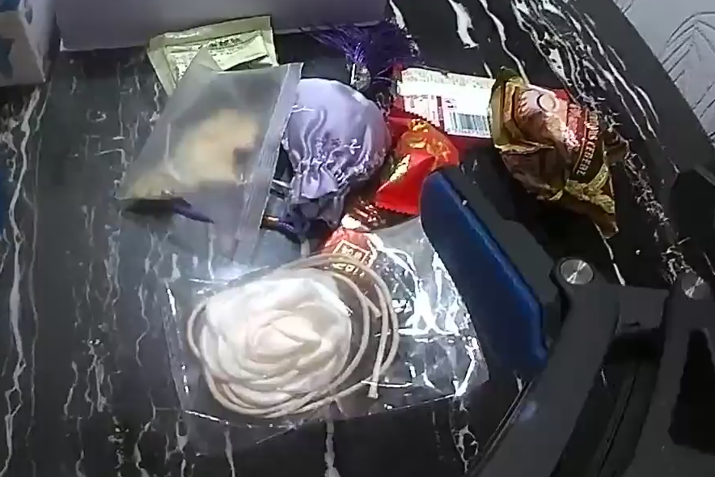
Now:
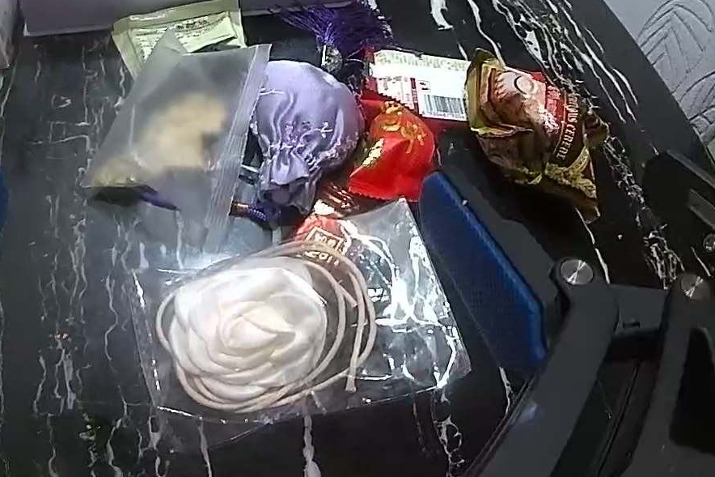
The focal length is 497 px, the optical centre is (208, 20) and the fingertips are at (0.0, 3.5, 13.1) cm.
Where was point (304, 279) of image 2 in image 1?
[331, 290]
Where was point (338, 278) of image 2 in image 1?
[364, 290]
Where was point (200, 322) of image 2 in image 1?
[230, 330]
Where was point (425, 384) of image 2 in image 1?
[444, 392]
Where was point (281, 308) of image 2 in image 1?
[308, 317]
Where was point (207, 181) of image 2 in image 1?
[239, 194]
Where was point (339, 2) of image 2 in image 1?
[368, 20]
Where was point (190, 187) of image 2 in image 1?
[223, 200]
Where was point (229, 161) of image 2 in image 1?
[261, 176]
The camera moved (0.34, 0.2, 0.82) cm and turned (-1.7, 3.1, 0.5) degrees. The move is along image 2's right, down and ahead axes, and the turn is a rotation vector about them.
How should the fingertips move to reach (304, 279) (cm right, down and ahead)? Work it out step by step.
In image 1: (331, 290)
Lens distortion: too large to triangulate
Estimated depth ~ 17.7 cm
Right of the camera ~ 3.9 cm
Down from the camera ~ 10.3 cm
Offset = (right, down, depth) - fingertips = (3.9, 10.3, 17.7) - (0.0, 3.5, 13.1) = (3.9, 6.8, 4.6) cm
Would the fingertips close on that exact spot? no
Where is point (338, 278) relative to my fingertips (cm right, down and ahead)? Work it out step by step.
In image 1: (364, 290)
Lens distortion: too large to triangulate
Estimated depth ~ 17.6 cm
Right of the camera ~ 5.2 cm
Down from the camera ~ 10.4 cm
Offset = (right, down, depth) - fingertips = (5.2, 10.4, 17.6) - (0.0, 3.5, 13.1) = (5.2, 6.9, 4.5) cm
Would the fingertips close on that exact spot? no
